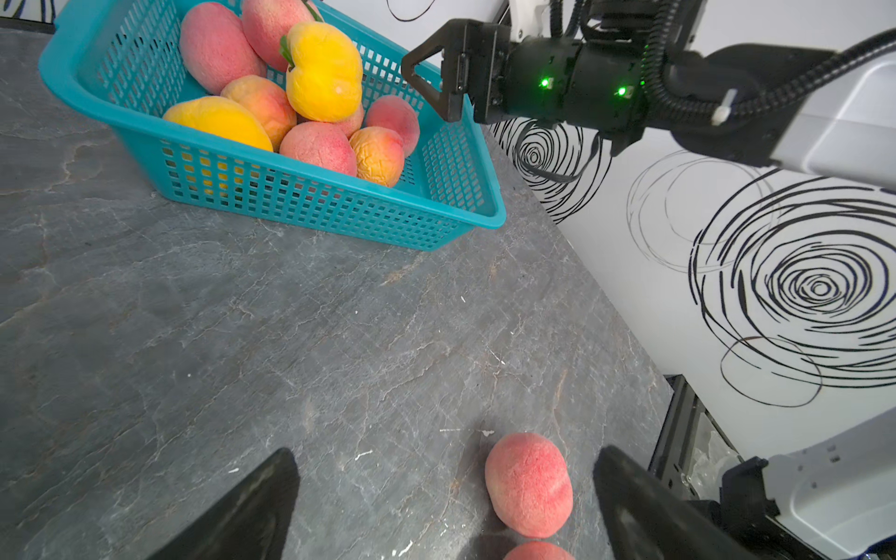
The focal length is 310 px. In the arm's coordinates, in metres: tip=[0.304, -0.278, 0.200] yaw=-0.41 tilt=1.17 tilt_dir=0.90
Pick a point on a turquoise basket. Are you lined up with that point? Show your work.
Turquoise basket: pixel (110, 59)
Spot straight below the gripper: (309, 499)
Gap right in the image ≈ -0.204 m
Gap up in the image ≈ 0.228 m
Image right, in the arm's axes = (cos(yaw), sin(yaw)) = (cos(-0.41), sin(-0.41)) = (0.917, -0.399)
Image up, in the arm's axes = (-sin(yaw), cos(yaw)) = (0.399, 0.917)
Move = gap right × image right + gap up × image up = -0.204 × (0.917, -0.399) + 0.228 × (0.399, 0.917) = (-0.096, 0.290) m
New position = tip + move = (0.304, -0.278) + (-0.096, 0.290) = (0.208, 0.012) m
Length of the move = √((-0.096)² + 0.290²) = 0.305 m
Lined up (within 0.02 m)? 0.305 ≥ 0.02, so no
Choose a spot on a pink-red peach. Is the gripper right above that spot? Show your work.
Pink-red peach: pixel (527, 477)
Spot straight below the gripper: (309, 499)
Gap right in the image ≈ 0.161 m
Gap up in the image ≈ 0.016 m
Image right, in the arm's axes = (cos(yaw), sin(yaw)) = (cos(-0.41), sin(-0.41)) = (0.917, -0.399)
Image up, in the arm's axes = (-sin(yaw), cos(yaw)) = (0.399, 0.917)
Move = gap right × image right + gap up × image up = 0.161 × (0.917, -0.399) + 0.016 × (0.399, 0.917) = (0.154, -0.050) m
New position = tip + move = (0.304, -0.278) + (0.154, -0.050) = (0.458, -0.328) m
Length of the move = √(0.154² + (-0.050)²) = 0.162 m
Lined up (within 0.02 m)? 0.162 ≥ 0.02, so no
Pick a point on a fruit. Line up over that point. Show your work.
Fruit: pixel (219, 55)
Spot straight below the gripper: (309, 499)
Gap right in the image ≈ -0.177 m
Gap up in the image ≈ 0.331 m
Image right, in the arm's axes = (cos(yaw), sin(yaw)) = (cos(-0.41), sin(-0.41)) = (0.917, -0.399)
Image up, in the arm's axes = (-sin(yaw), cos(yaw)) = (0.399, 0.917)
Move = gap right × image right + gap up × image up = -0.177 × (0.917, -0.399) + 0.331 × (0.399, 0.917) = (-0.030, 0.374) m
New position = tip + move = (0.304, -0.278) + (-0.030, 0.374) = (0.274, 0.096) m
Length of the move = √((-0.030)² + 0.374²) = 0.375 m
Already lined up (within 0.02 m)? 0.375 ≥ 0.02, so no
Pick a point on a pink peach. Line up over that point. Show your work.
Pink peach: pixel (315, 143)
Spot straight below the gripper: (309, 499)
Gap right in the image ≈ -0.073 m
Gap up in the image ≈ 0.261 m
Image right, in the arm's axes = (cos(yaw), sin(yaw)) = (cos(-0.41), sin(-0.41)) = (0.917, -0.399)
Image up, in the arm's axes = (-sin(yaw), cos(yaw)) = (0.399, 0.917)
Move = gap right × image right + gap up × image up = -0.073 × (0.917, -0.399) + 0.261 × (0.399, 0.917) = (0.037, 0.268) m
New position = tip + move = (0.304, -0.278) + (0.037, 0.268) = (0.341, -0.010) m
Length of the move = √(0.037² + 0.268²) = 0.271 m
Already lined up (within 0.02 m)? 0.271 ≥ 0.02, so no
